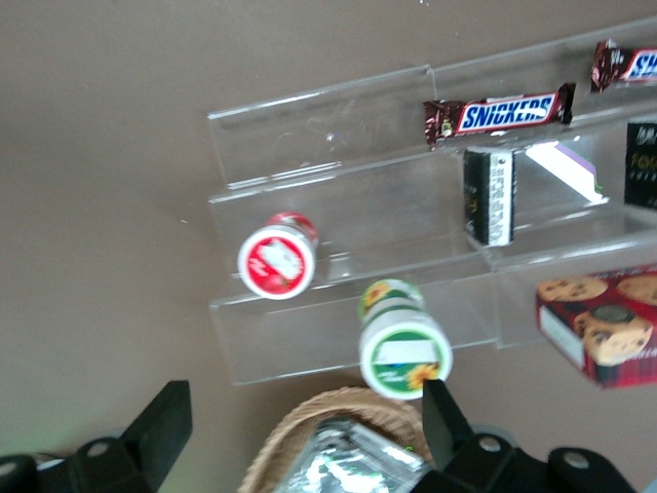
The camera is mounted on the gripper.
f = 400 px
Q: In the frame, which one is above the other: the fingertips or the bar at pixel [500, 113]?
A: the bar at pixel [500, 113]
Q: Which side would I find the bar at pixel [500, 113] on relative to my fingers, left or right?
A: right
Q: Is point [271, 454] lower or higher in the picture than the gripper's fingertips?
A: lower
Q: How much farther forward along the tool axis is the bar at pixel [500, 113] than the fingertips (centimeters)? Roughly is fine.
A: 24
